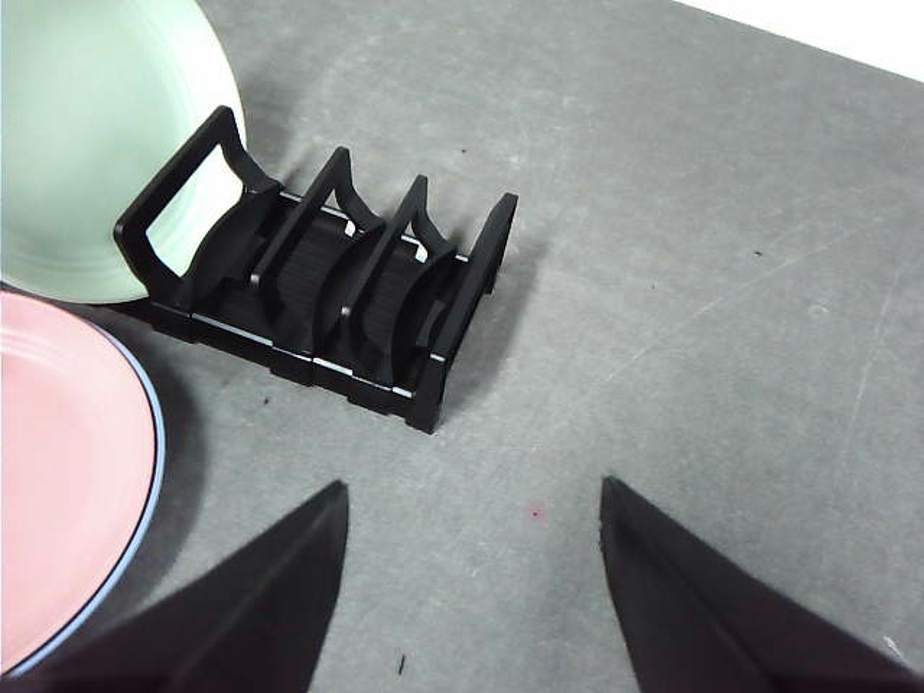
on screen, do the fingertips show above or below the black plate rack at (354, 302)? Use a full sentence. The fingertips appear below the black plate rack at (354, 302) in the picture.
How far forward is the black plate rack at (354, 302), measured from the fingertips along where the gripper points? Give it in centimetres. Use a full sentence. The gripper's remaining advance to be level with the black plate rack at (354, 302) is 19.2 centimetres.
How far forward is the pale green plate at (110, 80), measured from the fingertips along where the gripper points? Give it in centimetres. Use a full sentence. The gripper's remaining advance to be level with the pale green plate at (110, 80) is 29.0 centimetres.
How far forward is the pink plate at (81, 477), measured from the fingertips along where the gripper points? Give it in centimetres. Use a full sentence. The gripper's remaining advance to be level with the pink plate at (81, 477) is 16.9 centimetres.
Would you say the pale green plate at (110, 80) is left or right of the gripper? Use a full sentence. To line up with the pale green plate at (110, 80), the gripper must shift left.
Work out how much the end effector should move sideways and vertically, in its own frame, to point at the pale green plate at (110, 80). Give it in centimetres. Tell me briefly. Move the gripper 20.3 centimetres left and 7.8 centimetres up.
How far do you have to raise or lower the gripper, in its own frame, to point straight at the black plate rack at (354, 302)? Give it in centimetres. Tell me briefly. You'd move 2.1 centimetres down.
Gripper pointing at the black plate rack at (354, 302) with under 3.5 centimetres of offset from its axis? No
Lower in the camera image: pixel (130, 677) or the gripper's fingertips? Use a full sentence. Pixel (130, 677) is lower in the camera image.
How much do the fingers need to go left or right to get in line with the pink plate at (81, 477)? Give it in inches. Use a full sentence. The lateral move that lines the hand up with the pink plate at (81, 477) is 7.5 inches left.
